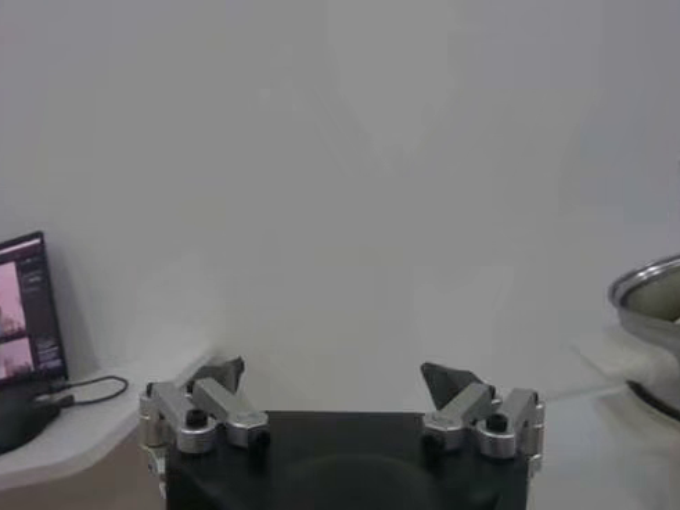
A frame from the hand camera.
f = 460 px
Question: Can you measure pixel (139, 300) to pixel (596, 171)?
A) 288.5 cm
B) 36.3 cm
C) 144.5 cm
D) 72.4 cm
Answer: D)

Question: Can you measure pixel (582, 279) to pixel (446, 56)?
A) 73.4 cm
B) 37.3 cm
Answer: B)

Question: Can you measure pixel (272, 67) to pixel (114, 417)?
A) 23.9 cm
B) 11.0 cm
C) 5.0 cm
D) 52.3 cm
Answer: D)

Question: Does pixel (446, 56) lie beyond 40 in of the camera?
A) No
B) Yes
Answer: A)

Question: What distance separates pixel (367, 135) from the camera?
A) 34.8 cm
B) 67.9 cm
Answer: B)

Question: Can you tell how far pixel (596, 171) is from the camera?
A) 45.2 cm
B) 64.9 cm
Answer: B)

